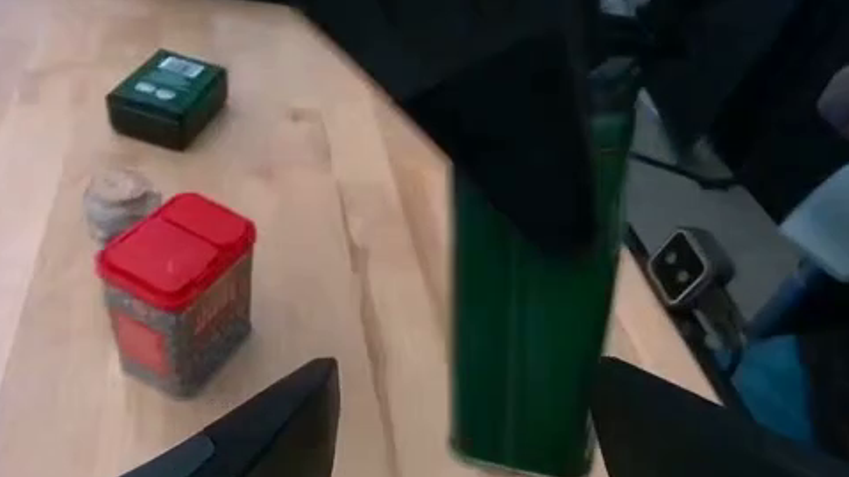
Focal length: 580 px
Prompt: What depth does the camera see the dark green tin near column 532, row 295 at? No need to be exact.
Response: around 11 cm

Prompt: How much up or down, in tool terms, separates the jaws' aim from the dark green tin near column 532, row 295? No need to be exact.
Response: up by 2 cm

